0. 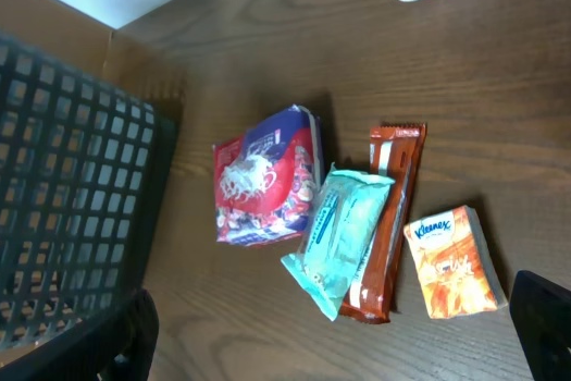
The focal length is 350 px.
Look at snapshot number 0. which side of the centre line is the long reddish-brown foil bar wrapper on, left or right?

right

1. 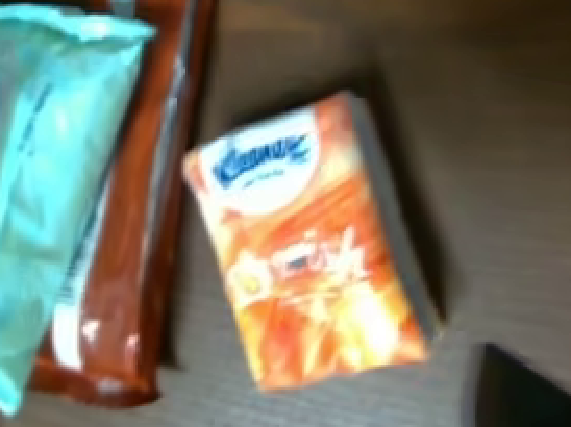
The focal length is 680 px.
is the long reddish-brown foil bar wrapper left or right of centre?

left

